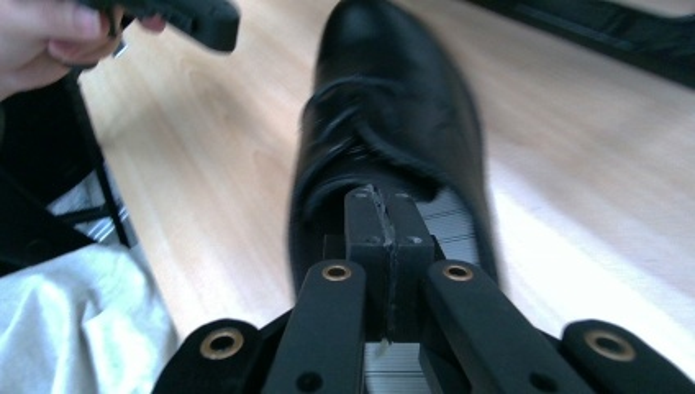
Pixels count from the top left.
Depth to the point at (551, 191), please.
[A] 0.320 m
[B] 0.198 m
B
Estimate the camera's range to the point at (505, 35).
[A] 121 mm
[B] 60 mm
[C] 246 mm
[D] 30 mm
C
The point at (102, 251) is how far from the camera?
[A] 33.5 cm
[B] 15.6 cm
A
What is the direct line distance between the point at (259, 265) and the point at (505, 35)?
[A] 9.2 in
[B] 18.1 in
A
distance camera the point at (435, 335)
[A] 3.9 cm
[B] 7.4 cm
B
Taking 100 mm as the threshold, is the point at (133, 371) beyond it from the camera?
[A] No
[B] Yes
B
